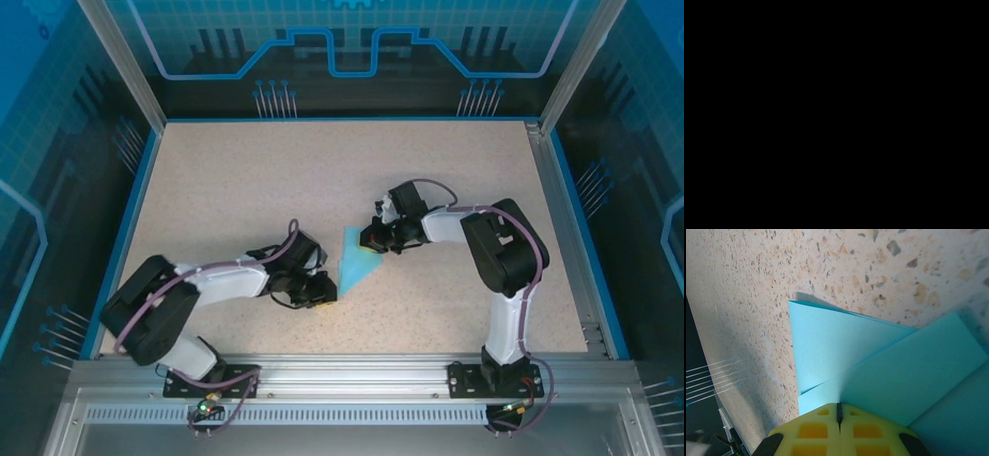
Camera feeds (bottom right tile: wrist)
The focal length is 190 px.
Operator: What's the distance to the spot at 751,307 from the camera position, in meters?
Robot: Looks like 0.153 m.
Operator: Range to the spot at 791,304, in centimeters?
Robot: It's roughly 10.1 cm from the lens.
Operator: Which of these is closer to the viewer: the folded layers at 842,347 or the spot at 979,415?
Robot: It's the spot at 979,415.
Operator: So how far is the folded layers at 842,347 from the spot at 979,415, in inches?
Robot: roughly 2.1 in
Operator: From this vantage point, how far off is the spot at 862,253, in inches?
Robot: I'd estimate 2.4 in.
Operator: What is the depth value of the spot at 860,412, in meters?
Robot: It's about 0.078 m away.
